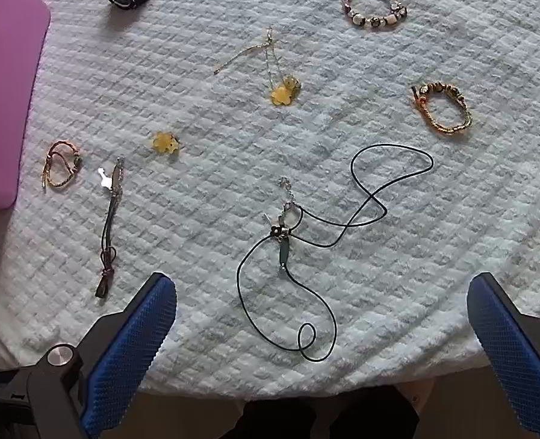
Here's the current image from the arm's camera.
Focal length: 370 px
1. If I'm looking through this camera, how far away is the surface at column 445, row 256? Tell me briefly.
Approximately 297 mm.
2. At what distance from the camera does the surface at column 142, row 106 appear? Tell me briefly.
Roughly 371 mm from the viewpoint.
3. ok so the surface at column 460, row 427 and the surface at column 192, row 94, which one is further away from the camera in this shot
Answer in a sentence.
It's the surface at column 460, row 427.
